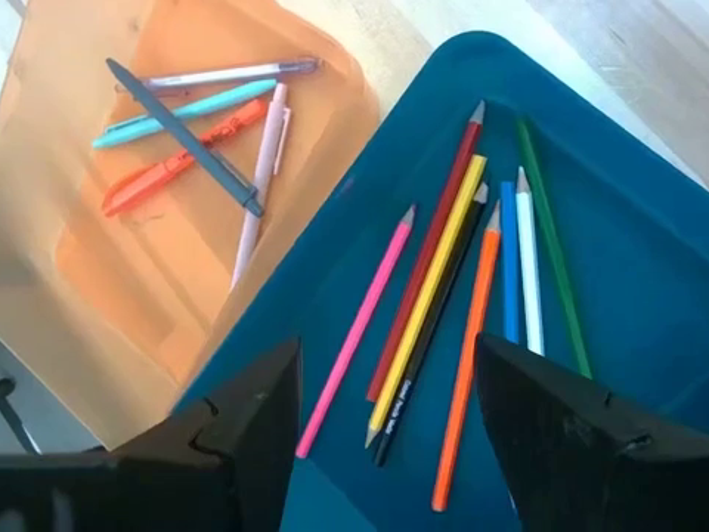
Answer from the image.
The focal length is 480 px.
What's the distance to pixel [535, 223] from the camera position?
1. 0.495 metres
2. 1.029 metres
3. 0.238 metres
3. 0.238 metres

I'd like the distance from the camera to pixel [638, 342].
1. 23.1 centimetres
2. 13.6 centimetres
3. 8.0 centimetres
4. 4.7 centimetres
1. 23.1 centimetres

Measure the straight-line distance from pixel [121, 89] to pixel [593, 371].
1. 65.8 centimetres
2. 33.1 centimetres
2. 33.1 centimetres

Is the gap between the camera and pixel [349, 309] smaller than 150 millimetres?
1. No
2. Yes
1. No

